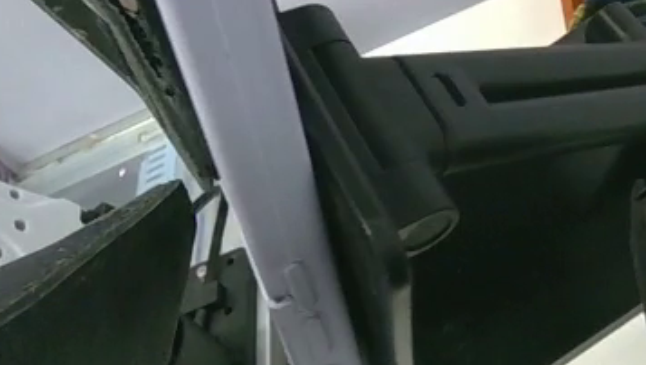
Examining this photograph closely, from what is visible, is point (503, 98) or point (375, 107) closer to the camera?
point (375, 107)

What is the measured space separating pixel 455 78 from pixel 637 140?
0.05 meters

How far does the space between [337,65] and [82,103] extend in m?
0.66

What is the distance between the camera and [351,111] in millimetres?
127

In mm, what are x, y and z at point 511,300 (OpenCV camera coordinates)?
(40, 25, 164)

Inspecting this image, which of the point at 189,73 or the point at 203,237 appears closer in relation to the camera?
the point at 189,73

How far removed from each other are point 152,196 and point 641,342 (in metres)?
0.33

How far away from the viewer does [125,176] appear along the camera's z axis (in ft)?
2.31

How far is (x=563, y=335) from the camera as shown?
0.16 meters

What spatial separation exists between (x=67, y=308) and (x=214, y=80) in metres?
0.03

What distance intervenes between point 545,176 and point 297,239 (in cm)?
6.2

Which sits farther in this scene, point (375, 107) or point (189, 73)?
point (375, 107)

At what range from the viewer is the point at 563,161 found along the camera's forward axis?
0.511ft

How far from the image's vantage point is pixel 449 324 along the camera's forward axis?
163 mm

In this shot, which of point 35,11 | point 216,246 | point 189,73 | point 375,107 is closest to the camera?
point 189,73

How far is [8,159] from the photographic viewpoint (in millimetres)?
788

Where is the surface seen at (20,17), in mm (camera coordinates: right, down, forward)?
(-248, -139, 671)

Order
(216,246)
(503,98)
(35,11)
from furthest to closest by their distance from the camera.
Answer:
(35,11), (216,246), (503,98)

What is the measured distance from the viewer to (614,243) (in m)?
0.17

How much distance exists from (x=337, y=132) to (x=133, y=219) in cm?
3.4

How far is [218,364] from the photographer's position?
0.49 metres

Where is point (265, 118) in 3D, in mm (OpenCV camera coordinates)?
(-7, -9, 105)

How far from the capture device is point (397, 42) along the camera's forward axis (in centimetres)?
63.4
